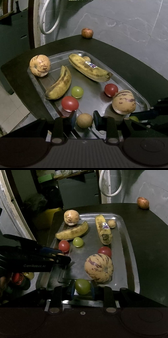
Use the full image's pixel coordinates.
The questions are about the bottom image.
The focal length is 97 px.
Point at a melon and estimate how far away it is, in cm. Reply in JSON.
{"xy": [99, 267], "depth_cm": 15.2}
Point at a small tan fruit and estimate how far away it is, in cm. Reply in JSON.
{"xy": [112, 223], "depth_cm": 26.2}
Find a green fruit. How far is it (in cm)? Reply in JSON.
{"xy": [82, 286], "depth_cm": 13.9}
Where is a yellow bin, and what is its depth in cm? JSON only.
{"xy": [47, 215], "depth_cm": 144.6}
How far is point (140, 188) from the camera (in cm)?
35.4
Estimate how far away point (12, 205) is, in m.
0.51
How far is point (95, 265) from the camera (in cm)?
15.3
